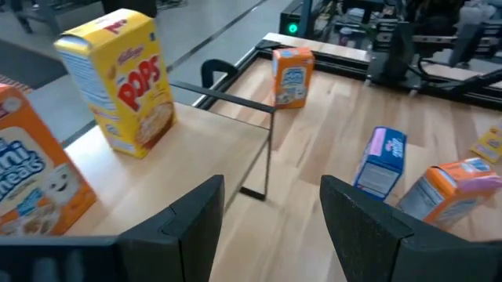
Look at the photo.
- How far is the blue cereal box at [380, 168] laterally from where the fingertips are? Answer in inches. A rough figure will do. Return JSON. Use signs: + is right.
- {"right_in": 6}
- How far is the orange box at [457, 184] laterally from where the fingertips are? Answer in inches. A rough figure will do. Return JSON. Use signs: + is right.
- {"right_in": 9}
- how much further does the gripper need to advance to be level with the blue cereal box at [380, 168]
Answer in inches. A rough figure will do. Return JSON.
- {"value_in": 7}
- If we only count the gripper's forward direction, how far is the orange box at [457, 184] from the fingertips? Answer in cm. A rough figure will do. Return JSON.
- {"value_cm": 15}
